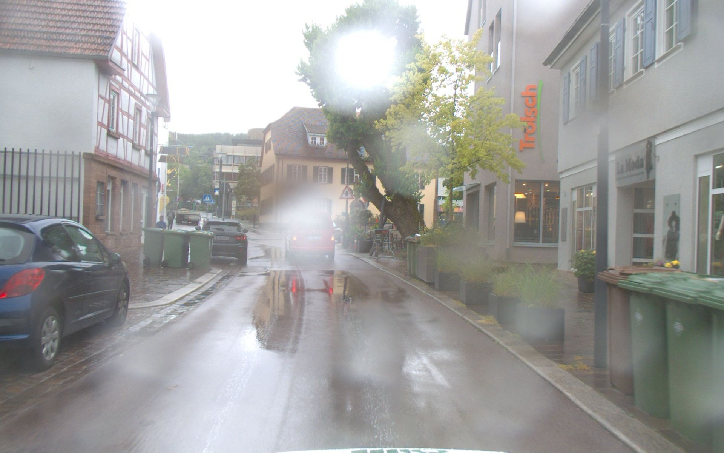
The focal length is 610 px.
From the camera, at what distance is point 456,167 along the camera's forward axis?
15.0 meters

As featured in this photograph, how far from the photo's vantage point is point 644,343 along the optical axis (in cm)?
499

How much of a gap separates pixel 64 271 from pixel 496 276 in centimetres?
612

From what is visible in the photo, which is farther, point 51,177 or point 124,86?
point 124,86

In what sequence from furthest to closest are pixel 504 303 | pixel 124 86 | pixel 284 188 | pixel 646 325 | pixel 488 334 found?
pixel 284 188 > pixel 124 86 > pixel 504 303 > pixel 488 334 > pixel 646 325

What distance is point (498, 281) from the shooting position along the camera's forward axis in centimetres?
945

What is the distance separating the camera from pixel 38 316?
229 inches

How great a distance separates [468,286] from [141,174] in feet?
53.7

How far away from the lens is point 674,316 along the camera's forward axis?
462cm

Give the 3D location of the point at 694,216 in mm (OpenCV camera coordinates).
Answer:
(5219, -89, 9747)

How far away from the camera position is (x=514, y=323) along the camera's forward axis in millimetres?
8926

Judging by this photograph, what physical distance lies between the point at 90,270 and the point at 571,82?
14.1 metres

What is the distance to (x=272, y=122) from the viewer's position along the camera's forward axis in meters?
63.2

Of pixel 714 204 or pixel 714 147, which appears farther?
pixel 714 204

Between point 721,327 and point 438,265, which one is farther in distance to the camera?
point 438,265

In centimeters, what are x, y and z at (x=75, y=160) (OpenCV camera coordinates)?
(-863, -176, 1801)

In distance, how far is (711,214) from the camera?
30.9 feet

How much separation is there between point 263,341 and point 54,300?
104 inches

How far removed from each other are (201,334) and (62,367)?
2273 mm

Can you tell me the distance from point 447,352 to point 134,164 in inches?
733

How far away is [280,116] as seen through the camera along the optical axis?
6436 centimetres

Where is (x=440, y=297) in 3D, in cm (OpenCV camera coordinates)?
(146, 143, 1232)

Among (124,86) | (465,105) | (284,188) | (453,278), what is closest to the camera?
(453,278)
